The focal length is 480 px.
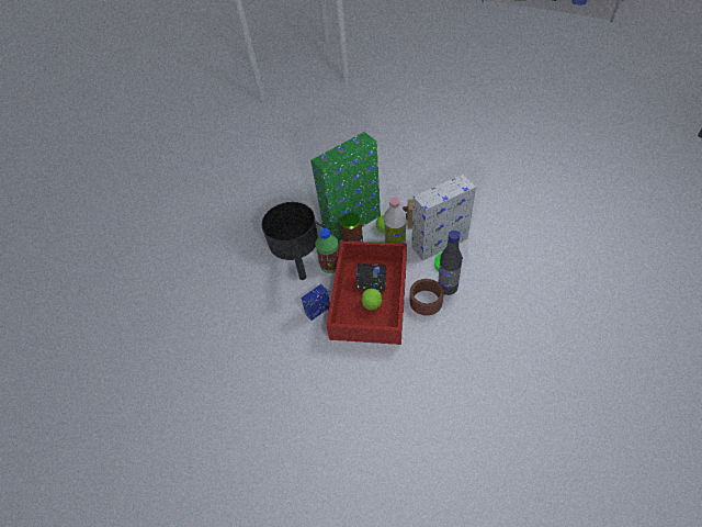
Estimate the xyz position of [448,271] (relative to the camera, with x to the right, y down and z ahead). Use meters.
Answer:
(0.266, 0.023, 1.326)

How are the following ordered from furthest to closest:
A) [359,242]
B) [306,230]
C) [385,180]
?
[385,180]
[306,230]
[359,242]

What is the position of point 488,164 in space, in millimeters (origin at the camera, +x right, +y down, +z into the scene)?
(497, -358, 1748)

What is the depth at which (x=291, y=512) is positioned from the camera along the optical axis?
1.08 metres

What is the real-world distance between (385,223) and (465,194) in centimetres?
24.4

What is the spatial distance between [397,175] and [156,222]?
87.3 centimetres

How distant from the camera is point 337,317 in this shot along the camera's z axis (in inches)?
54.74

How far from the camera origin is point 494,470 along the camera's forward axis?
110.4 cm

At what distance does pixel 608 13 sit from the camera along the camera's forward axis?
2328 mm

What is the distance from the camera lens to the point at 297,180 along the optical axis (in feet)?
5.83

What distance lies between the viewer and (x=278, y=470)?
1143 mm

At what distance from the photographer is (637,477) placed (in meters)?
1.07

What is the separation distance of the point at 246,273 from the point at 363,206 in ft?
1.40

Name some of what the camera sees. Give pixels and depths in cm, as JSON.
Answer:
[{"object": "pot", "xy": [287, 227], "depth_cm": 162.7}, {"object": "bottle", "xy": [395, 223], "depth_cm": 141.4}]

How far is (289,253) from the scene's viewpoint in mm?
1514

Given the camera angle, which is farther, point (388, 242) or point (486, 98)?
point (486, 98)

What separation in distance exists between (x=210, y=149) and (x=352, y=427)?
4.167 ft

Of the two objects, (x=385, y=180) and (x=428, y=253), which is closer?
(x=428, y=253)
